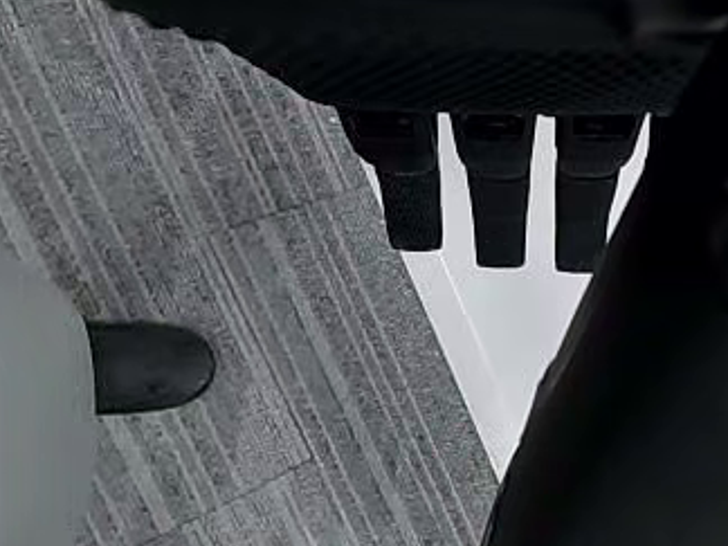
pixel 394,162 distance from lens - 13.2 cm
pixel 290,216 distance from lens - 63.4 cm
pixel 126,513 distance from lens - 57.3 cm
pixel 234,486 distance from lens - 59.0 cm
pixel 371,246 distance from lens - 64.6 cm
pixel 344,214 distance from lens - 64.5 cm
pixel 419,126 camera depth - 12.0 cm
